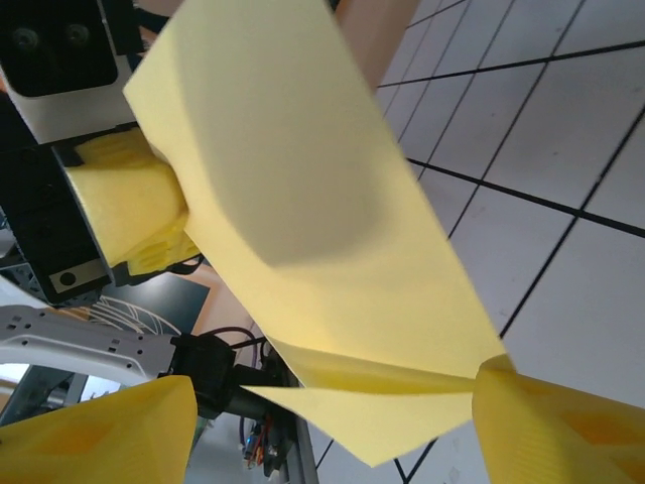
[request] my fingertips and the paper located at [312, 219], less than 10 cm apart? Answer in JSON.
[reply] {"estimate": true}
